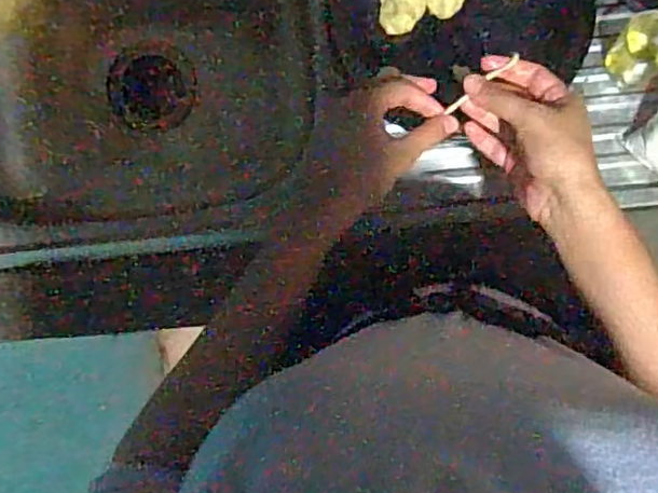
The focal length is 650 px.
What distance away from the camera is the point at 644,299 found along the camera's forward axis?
40.2 centimetres

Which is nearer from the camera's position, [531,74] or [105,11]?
[531,74]

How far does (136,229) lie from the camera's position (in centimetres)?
77.9

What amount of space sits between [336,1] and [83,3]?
294 mm

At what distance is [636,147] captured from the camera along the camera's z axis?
0.619 metres

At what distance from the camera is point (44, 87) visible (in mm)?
785

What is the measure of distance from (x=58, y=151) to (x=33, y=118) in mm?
45

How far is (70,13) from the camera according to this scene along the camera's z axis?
0.773 meters

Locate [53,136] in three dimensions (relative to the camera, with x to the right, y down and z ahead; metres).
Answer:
(-0.314, -0.123, 0.782)

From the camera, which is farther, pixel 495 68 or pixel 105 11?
pixel 105 11

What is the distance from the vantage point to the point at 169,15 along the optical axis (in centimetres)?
76.0

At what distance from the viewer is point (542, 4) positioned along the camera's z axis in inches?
25.32

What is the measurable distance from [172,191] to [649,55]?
1.733 ft

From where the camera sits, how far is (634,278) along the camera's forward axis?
40.6 centimetres

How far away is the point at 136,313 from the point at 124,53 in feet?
0.979

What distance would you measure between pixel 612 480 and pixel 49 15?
0.764m

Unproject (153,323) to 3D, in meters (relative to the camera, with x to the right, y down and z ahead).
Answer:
(-0.191, 0.086, 0.721)

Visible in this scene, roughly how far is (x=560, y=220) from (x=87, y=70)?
0.586 m

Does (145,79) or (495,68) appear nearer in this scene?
(495,68)

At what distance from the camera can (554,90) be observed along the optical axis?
471 mm

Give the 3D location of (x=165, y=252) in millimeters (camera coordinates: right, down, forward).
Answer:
(-188, 10, 770)
